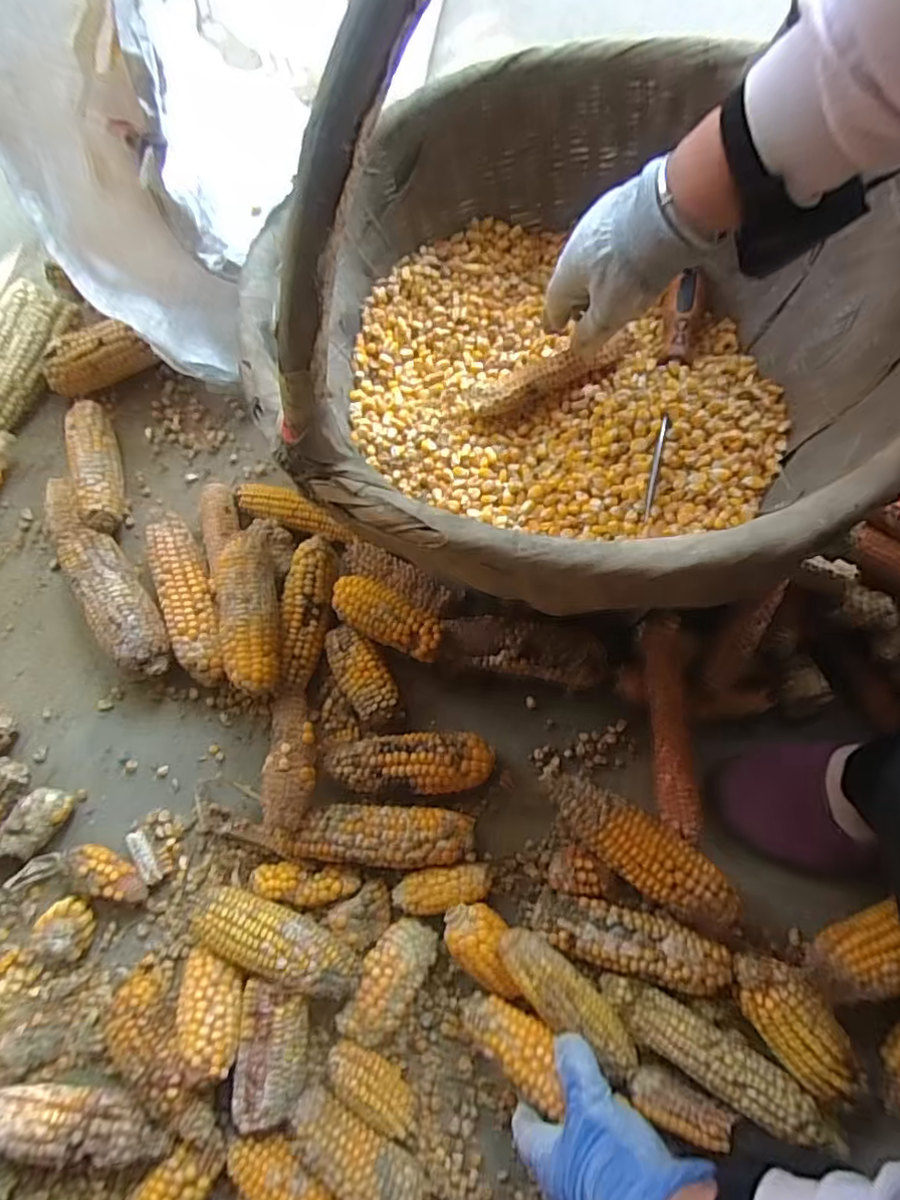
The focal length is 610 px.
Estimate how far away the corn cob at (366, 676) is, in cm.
51.6
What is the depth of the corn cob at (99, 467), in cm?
57.7
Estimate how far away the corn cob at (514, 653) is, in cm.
51.4
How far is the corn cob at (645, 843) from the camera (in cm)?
47.1
